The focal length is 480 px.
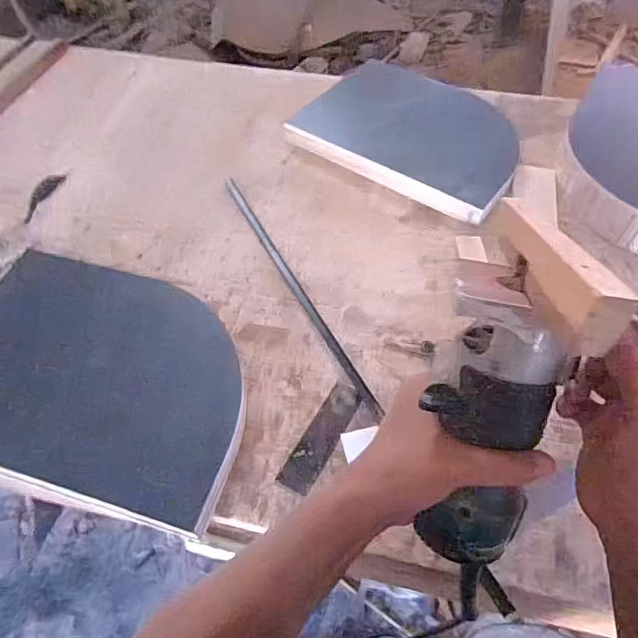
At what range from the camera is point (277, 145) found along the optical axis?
1205 mm

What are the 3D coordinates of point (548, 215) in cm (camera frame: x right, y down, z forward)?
(49.1, -22.2, 103.4)

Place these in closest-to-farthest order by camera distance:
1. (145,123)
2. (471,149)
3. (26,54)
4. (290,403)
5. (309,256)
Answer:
(290,403) → (309,256) → (471,149) → (145,123) → (26,54)

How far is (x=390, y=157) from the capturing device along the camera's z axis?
1.17 m

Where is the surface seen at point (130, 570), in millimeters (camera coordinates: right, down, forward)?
(-558, 745, 1431)

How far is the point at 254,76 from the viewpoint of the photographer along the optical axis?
1.41 meters

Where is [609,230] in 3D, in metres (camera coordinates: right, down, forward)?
(0.593, -0.181, 0.989)

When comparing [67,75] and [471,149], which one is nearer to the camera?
[471,149]

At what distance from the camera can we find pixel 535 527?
670mm

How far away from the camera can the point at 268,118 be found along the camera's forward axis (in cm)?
127.6

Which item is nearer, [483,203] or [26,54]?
[483,203]

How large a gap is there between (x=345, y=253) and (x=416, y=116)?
442 millimetres

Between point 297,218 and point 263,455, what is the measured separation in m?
0.54

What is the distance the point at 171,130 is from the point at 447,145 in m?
0.74

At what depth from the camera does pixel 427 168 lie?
1.14m

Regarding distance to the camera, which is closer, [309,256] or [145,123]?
[309,256]

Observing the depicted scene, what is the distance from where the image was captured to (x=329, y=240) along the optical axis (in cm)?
104.1

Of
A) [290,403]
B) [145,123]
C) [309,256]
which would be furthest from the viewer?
[145,123]

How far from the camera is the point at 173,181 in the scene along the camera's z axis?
115.4 centimetres

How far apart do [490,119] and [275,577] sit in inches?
43.78

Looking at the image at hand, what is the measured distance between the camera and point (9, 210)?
1.06 metres

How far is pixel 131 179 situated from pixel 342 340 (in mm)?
678

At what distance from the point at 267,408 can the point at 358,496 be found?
48.8cm
